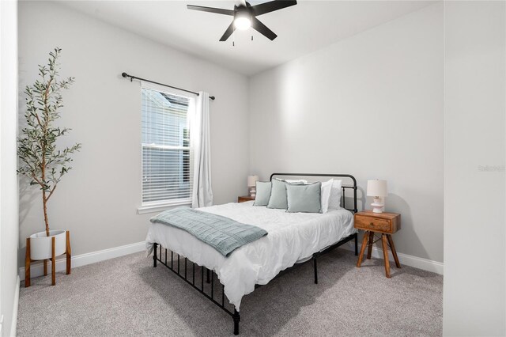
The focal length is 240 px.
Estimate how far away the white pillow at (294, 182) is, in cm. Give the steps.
Endpoints: (285, 182), (308, 182)
Physical size ≈ 34.4 cm
Size in pixels = 308 - 285 = 23 px
Distance from the camera = focal length * physical size / size in pixels = 240 * 34.4 / 23 = 359.0 cm
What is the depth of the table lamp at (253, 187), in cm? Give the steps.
Endpoints: (252, 175), (252, 197)
Physical size ≈ 41.4 cm
Size in pixels = 197 - 175 = 22 px
Distance from the camera = focal length * physical size / size in pixels = 240 * 41.4 / 22 = 451.6 cm
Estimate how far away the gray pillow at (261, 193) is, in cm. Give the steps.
Endpoints: (264, 181), (261, 206)
Physical size ≈ 37.5 cm
Size in pixels = sqrt((264 - 261)^2 + (206 - 181)^2) = 25 px
Distance from the camera = focal length * physical size / size in pixels = 240 * 37.5 / 25 = 360.0 cm
